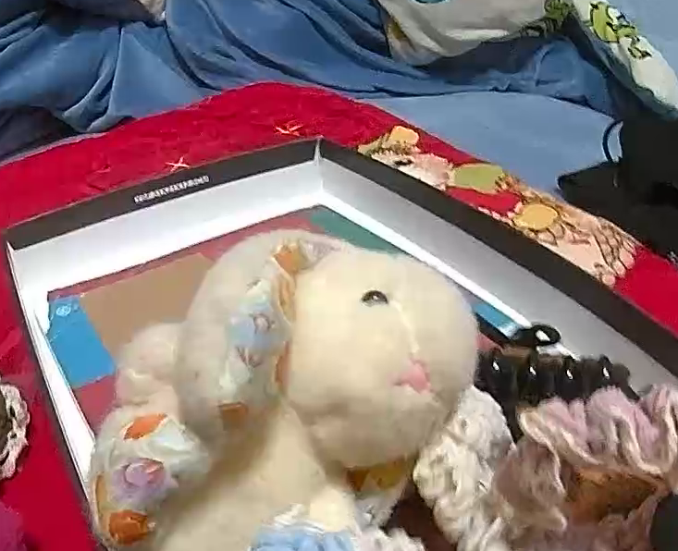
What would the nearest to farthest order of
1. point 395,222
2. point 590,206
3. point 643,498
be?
point 643,498 → point 395,222 → point 590,206

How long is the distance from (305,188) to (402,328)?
259 mm

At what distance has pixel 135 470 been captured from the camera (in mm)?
98

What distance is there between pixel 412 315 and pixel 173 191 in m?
0.247

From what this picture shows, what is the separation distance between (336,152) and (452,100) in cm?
42.4

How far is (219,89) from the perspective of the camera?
678mm

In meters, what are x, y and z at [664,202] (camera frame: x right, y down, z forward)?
(0.282, -0.081, 0.435)

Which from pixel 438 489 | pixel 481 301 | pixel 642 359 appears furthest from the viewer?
pixel 481 301

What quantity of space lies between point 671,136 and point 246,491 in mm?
531

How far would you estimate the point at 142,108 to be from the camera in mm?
630

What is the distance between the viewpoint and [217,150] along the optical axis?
491 millimetres

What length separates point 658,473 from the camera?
89mm

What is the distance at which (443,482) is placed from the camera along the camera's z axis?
0.115 metres

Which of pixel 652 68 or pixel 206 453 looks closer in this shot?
pixel 206 453

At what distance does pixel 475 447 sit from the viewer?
0.390ft

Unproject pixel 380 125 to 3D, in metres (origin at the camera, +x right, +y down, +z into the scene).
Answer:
(0.042, -0.145, 0.530)

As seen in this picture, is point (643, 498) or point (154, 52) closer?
point (643, 498)

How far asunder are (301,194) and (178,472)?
0.281m

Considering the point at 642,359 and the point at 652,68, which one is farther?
the point at 652,68

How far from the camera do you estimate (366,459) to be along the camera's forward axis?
113 millimetres

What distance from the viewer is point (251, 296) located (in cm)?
11.2

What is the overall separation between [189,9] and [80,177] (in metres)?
0.365

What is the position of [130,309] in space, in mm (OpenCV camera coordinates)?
(-100, 14, 260)
